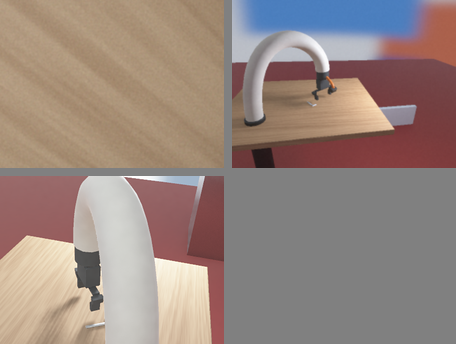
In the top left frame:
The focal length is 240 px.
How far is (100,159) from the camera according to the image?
9.1cm

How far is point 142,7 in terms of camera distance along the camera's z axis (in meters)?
0.080

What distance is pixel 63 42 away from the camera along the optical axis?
0.080 m

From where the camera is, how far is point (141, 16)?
0.263 ft

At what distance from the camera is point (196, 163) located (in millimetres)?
94

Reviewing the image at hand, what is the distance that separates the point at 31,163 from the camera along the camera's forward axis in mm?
90

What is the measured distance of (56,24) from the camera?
7.9 centimetres

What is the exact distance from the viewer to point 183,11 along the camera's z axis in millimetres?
81
